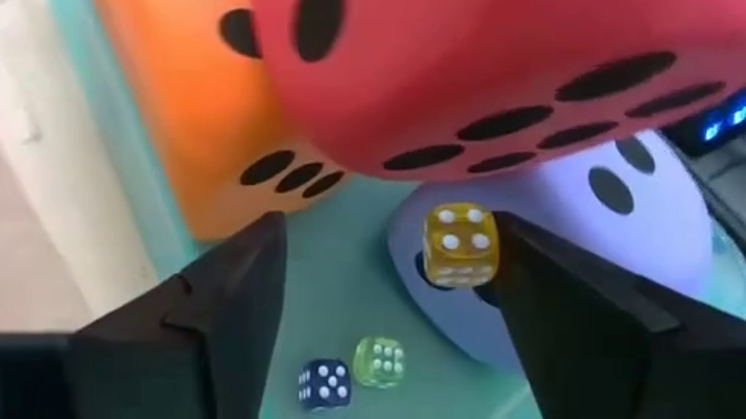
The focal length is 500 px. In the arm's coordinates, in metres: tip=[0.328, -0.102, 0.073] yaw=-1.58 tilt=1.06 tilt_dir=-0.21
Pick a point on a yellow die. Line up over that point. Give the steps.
Yellow die: at (459, 223)
Where the gripper would land: (391, 232)
Error right in the picture: about 0.009 m
Error up in the picture: about -0.004 m
Picture right, in the arm's axes = (cos(yaw), sin(yaw)) = (cos(-1.58), sin(-1.58)) = (-0.009, -1.000)
Picture up, in the arm's axes = (-sin(yaw), cos(yaw)) = (1.000, -0.009)
Move = error right * picture right + error up * picture up = 0.009 * (-0.009, -1.000) + (-0.004) * (1.000, -0.009) = (-0.004, -0.009) m
Goal = tip + move = (0.328, -0.102) + (-0.004, -0.009) = (0.324, -0.111) m
Length of the move = sqrt((-0.004)^2 + (-0.009)^2) = 0.010 m
Already lined up (within 0.02 m)? 0.010 < 0.02, so yes
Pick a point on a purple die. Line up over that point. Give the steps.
Purple die: at (324, 378)
Where the gripper would land: (391, 232)
Error right in the picture: about 0.009 m (measured parallel to the ground, though from here the point appears left of the landing spot)
Error up in the picture: about -0.014 m
Picture right, in the arm's axes = (cos(yaw), sin(yaw)) = (cos(-1.58), sin(-1.58)) = (-0.009, -1.000)
Picture up, in the arm's axes = (-sin(yaw), cos(yaw)) = (1.000, -0.009)
Move = error right * picture right + error up * picture up = 0.009 * (-0.009, -1.000) + (-0.014) * (1.000, -0.009) = (-0.014, -0.009) m
Goal = tip + move = (0.328, -0.102) + (-0.014, -0.009) = (0.314, -0.111) m
Length of the move = sqrt((-0.014)^2 + (-0.009)^2) = 0.017 m
Already lined up (within 0.02 m)? 0.017 < 0.02, so yes
